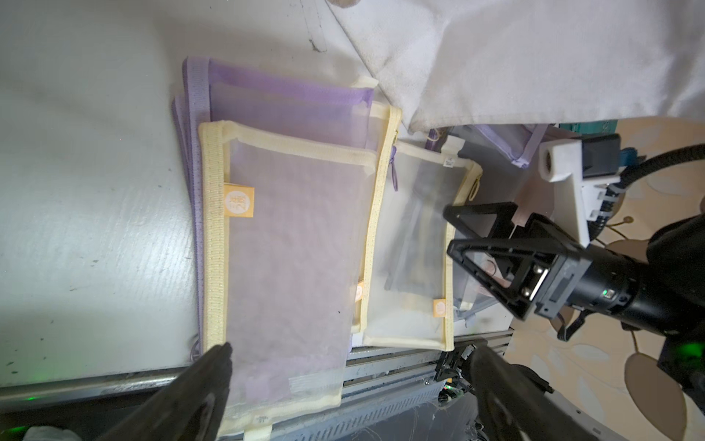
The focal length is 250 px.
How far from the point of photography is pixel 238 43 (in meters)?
0.165

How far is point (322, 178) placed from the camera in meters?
0.198

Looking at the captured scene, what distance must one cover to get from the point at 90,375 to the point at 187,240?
10.1cm

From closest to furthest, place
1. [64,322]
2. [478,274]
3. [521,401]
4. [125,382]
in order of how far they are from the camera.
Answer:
[521,401], [64,322], [125,382], [478,274]

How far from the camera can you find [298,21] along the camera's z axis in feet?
0.598

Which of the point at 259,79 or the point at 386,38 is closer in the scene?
the point at 259,79

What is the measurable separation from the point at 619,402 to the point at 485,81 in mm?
788

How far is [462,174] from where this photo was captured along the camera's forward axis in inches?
13.07

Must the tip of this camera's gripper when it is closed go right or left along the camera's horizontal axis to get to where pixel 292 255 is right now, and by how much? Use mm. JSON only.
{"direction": "left", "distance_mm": 49}

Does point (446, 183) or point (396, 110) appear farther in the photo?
point (446, 183)

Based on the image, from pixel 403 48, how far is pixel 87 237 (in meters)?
0.263

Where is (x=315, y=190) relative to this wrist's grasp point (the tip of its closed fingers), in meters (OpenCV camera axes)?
(-0.029, -0.072, 0.103)

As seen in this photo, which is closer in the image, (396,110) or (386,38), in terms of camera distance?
(386,38)

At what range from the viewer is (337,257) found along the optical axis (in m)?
0.227

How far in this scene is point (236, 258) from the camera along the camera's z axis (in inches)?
7.34

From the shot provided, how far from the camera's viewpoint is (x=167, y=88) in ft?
0.498

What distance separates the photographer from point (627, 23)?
134 millimetres

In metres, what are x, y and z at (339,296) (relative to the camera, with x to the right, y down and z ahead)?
(-0.011, 0.070, 0.240)

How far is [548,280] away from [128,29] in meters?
0.323

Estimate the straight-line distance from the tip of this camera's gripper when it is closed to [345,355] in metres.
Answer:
0.190

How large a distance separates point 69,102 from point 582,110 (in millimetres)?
304

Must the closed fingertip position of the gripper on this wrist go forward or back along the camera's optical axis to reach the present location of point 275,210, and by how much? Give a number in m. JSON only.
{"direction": "forward", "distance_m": 0.093}

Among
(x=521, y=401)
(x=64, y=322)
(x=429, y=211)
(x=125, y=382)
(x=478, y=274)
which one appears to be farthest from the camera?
(x=429, y=211)

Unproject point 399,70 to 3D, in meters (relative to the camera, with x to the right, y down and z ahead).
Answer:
(0.045, -0.130, 0.229)

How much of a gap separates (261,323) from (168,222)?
0.102m

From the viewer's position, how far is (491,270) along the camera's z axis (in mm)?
241

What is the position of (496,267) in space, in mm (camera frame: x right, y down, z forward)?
(142, 43, 240)
